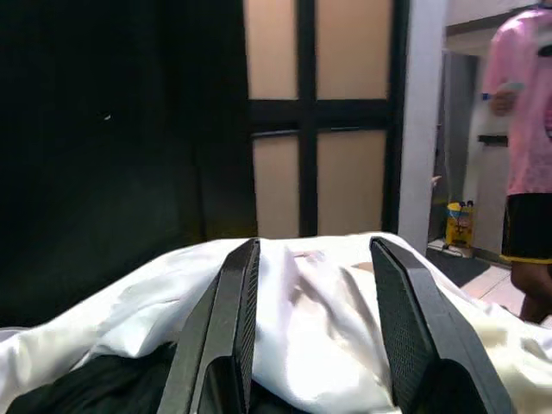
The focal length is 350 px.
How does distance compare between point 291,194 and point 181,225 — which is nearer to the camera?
point 181,225

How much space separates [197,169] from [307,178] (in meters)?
0.481

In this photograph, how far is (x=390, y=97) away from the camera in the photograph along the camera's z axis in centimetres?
97.1

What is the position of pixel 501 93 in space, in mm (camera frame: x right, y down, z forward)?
(657, -317, 1003)

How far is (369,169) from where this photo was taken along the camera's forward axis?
976 millimetres

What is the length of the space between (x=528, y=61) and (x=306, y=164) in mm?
729

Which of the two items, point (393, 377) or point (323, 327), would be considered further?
point (323, 327)

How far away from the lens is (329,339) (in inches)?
6.93

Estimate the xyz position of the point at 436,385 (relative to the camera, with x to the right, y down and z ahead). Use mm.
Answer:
(33, 38, 71)

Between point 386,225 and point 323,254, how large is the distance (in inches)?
33.50

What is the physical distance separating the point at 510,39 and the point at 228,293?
1295 mm

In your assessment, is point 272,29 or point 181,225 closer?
point 181,225

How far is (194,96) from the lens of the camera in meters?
0.419

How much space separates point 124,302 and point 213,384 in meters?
0.226

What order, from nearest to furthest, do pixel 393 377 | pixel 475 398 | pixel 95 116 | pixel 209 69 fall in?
pixel 475 398
pixel 393 377
pixel 95 116
pixel 209 69

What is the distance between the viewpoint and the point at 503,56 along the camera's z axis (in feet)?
3.440

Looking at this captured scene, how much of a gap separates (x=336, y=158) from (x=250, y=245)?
0.837 metres

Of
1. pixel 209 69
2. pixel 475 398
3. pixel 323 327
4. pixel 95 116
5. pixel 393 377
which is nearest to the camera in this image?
pixel 475 398

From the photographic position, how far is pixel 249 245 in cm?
10.7

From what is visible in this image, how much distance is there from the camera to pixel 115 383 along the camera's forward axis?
8.29 inches

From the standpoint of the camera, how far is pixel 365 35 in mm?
898

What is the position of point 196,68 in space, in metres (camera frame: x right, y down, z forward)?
(-0.097, -0.160, 0.413)

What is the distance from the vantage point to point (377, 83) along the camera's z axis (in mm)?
942
